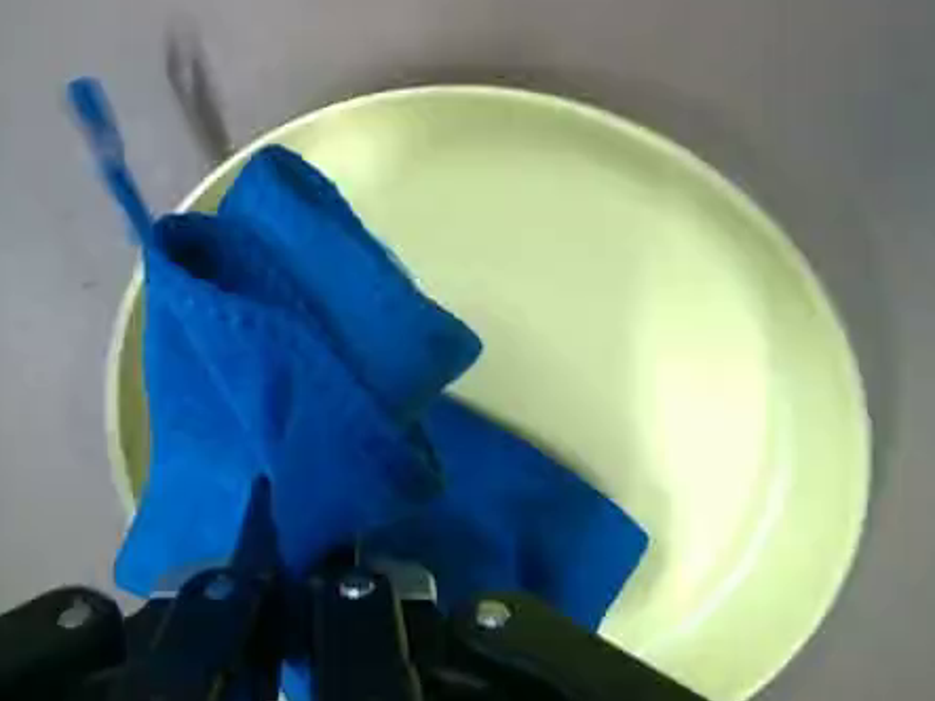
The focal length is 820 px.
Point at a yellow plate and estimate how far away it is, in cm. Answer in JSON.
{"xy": [670, 353], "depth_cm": 19.7}
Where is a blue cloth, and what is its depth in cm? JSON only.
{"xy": [298, 360], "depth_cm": 11.8}
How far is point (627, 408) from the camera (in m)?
0.202
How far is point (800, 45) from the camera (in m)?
0.180
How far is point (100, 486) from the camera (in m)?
0.252
